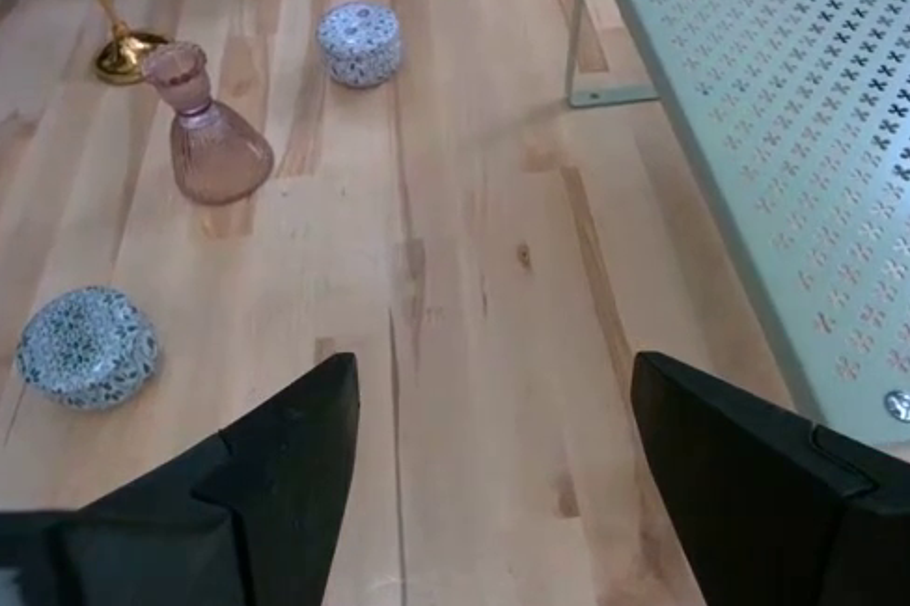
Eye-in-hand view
the small patterned jar at (x=357, y=27) width, estimated (centimeters)	5.6
sensor-to-gold candle stick holder at (x=122, y=49) distance (centimeters)	49.3
real distance the small patterned jar at (x=357, y=27) to the gold candle stick holder at (x=122, y=49) (centimeters)	20.8
